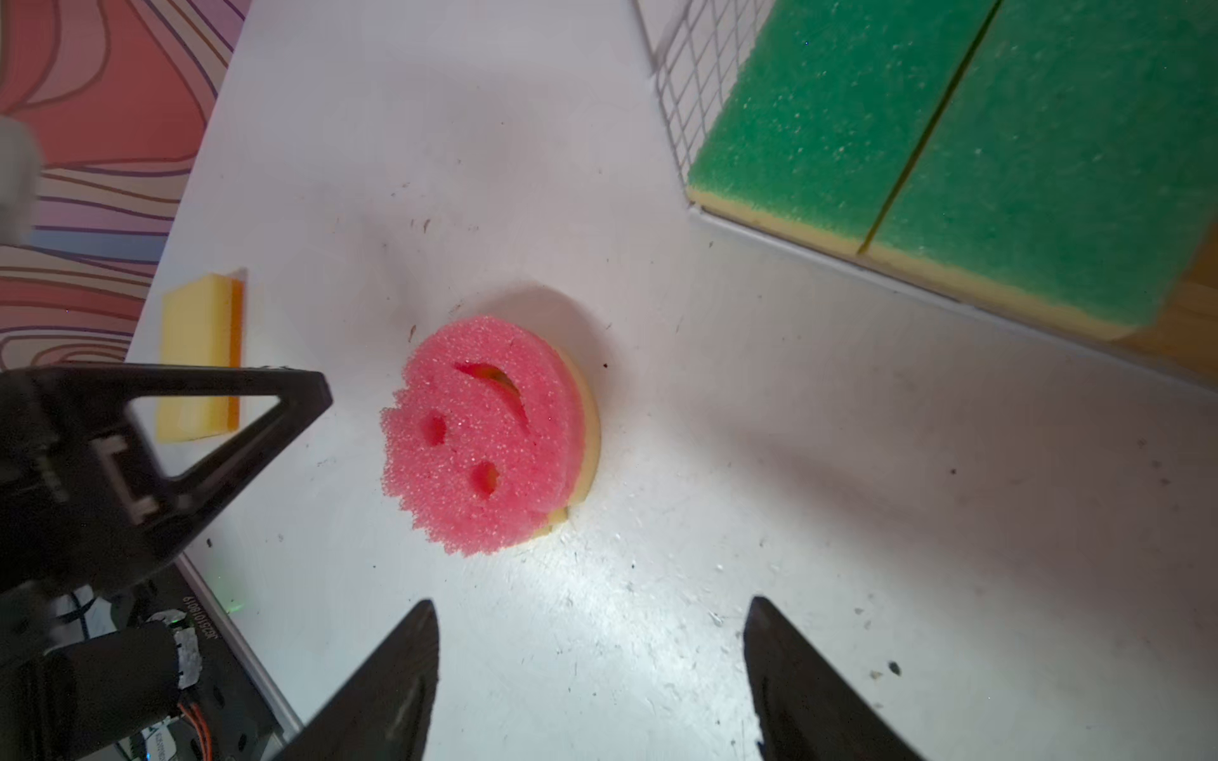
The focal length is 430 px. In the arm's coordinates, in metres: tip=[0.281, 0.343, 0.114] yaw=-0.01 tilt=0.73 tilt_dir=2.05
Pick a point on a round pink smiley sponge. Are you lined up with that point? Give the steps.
Round pink smiley sponge: pixel (492, 426)
Going straight down, the gripper lands at: (679, 543)
Gap right in the image ≈ -0.075 m
Gap up in the image ≈ 0.046 m
Image right, in the arm's axes = (cos(yaw), sin(yaw)) = (cos(-0.01), sin(-0.01)) = (1.000, -0.010)
Image up, in the arm's axes = (-sin(yaw), cos(yaw)) = (0.010, 1.000)
Move = gap right × image right + gap up × image up = -0.075 × (1.000, -0.010) + 0.046 × (0.010, 1.000) = (-0.075, 0.047) m
Target = tip + move = (0.281, 0.343) + (-0.075, 0.047) = (0.206, 0.390) m
Length of the move = √((-0.075)² + 0.047²) = 0.089 m
Lined up (within 0.02 m)? 0.089 ≥ 0.02, so no
